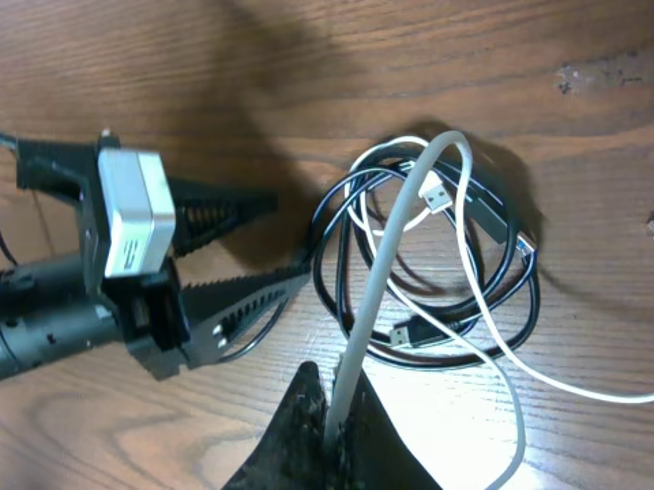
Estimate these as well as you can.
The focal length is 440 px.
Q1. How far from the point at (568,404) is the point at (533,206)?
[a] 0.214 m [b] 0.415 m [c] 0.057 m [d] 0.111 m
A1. d

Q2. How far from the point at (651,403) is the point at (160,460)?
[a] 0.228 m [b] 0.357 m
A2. b

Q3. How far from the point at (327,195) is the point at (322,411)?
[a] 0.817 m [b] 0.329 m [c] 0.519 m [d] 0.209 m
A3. d

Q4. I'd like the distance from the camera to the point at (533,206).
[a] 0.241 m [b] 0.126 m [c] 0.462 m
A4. a

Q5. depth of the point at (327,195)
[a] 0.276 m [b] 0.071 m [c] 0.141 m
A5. a

